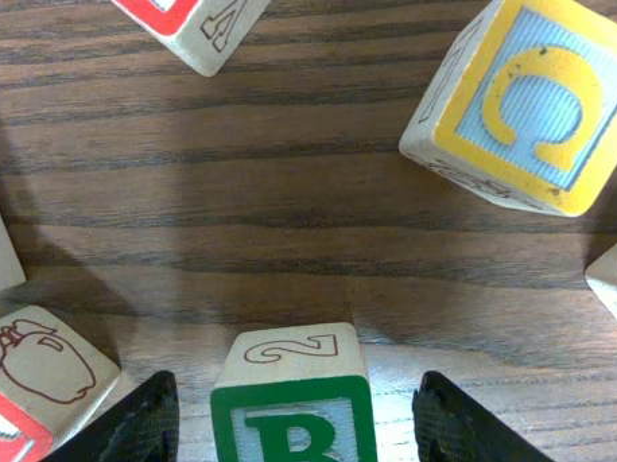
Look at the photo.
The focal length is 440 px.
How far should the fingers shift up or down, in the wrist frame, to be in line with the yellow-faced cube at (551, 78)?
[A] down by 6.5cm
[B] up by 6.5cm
[B] up by 6.5cm
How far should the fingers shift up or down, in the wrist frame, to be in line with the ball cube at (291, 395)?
up by 1.2cm
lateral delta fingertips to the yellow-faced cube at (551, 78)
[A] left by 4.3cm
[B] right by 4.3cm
[B] right by 4.3cm
